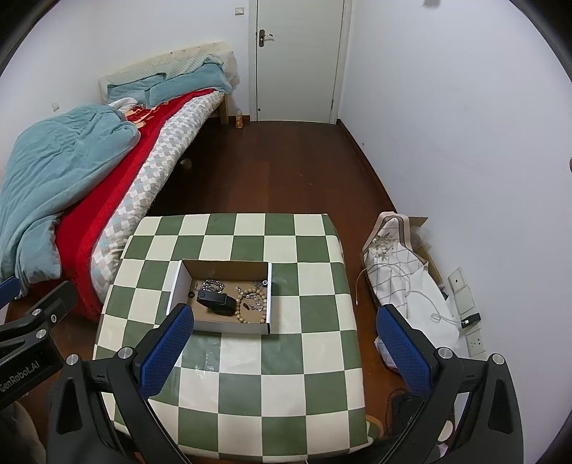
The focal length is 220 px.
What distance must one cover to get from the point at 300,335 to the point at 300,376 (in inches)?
3.12

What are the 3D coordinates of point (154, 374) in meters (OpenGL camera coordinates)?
(-0.050, -0.051, -0.063)

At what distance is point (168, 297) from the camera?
42.2 cm

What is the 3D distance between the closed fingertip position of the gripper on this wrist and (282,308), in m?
0.311

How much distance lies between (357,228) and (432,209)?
44.7 cm

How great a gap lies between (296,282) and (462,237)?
2.277 ft

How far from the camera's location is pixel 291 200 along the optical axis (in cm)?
130.6

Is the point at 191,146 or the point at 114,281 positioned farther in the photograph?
the point at 191,146

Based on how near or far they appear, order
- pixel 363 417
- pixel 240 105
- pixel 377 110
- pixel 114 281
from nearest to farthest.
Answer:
pixel 363 417 → pixel 114 281 → pixel 377 110 → pixel 240 105

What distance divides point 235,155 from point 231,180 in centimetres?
36.5

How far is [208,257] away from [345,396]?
41.5cm

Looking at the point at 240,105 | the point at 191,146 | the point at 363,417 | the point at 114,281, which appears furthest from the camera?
the point at 240,105

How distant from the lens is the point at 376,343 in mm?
753

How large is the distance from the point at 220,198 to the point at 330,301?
1.052 meters

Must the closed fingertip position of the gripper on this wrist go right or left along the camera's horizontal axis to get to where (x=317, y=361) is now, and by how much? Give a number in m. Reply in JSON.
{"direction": "right", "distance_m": 0.060}

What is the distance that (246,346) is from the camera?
1.222ft

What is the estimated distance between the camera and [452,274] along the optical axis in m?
0.697

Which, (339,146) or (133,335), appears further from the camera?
(339,146)

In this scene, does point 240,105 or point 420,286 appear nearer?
point 420,286

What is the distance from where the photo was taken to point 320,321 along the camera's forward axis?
410 millimetres

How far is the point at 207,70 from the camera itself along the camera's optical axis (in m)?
1.430

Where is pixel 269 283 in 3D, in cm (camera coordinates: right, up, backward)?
(-2.7, -7.2, -37.9)

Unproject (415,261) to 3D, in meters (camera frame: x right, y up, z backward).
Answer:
(0.557, -0.083, -0.816)

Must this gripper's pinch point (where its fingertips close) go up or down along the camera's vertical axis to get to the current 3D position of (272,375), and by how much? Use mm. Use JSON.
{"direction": "down", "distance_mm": 200}

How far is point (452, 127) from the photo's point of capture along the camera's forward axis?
0.611 m

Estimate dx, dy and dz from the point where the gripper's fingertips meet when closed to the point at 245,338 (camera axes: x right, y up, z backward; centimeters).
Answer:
(-7.5, -14.4, -25.2)

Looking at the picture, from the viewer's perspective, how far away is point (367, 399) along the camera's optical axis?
63.2cm
